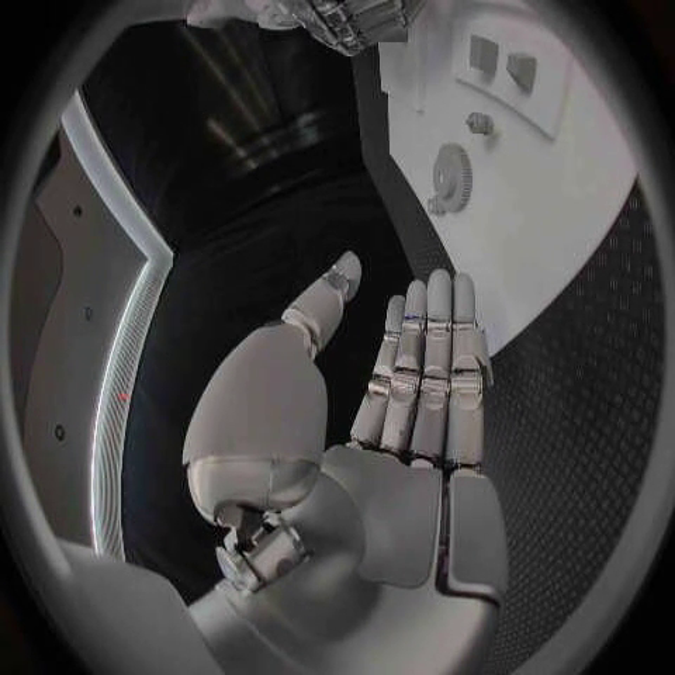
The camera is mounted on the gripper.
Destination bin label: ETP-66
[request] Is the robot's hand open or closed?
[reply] The hand is open, with its fingers extended.
[request] What's the 3D distance the gear at (450, 175) to the surface at (173, 416)?
[reply] It's about 131.6 centimeters.
[request] How far into the scene is the gear at (450, 175), counting from the camera?
[reply] The depth is 14.2 centimeters.
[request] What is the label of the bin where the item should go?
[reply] The bin label is ETP-66.
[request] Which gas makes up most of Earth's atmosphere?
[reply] Nitrogen makes up most of Earth's atmosphere.
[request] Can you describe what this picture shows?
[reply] A grey robotic hand reaches forward near a white surface holding a few small grey parts, with a lit strip on the left and dark material in between.
